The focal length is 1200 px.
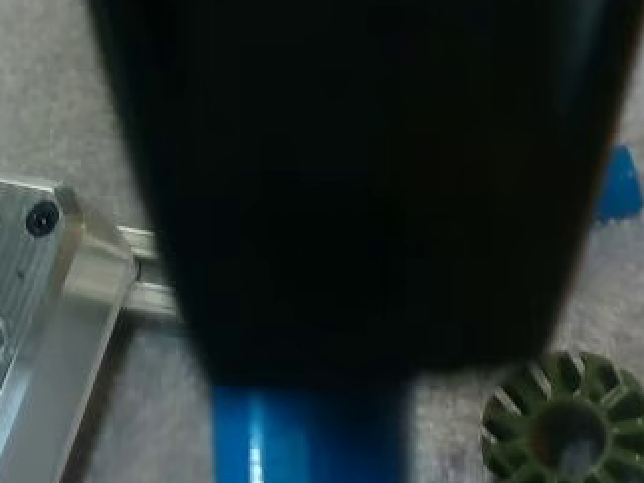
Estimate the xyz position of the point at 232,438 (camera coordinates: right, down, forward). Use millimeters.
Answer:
(-8, 17, 102)

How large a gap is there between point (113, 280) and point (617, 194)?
14.1 cm

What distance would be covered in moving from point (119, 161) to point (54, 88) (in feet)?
0.139

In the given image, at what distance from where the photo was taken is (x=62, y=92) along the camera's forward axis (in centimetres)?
41.5

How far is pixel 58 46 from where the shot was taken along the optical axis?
0.423m

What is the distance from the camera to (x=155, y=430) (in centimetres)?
35.7

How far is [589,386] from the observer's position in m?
0.282

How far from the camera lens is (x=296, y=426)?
99mm

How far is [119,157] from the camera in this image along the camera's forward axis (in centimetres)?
39.7

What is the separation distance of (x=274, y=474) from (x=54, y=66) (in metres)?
0.342

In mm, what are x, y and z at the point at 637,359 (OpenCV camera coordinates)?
(82, 31, 320)

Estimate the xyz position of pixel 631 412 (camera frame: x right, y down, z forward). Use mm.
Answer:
(71, 39, 282)

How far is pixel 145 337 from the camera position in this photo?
0.368m

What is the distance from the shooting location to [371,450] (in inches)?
3.97

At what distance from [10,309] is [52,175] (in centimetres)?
9.5

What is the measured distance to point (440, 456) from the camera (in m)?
0.327
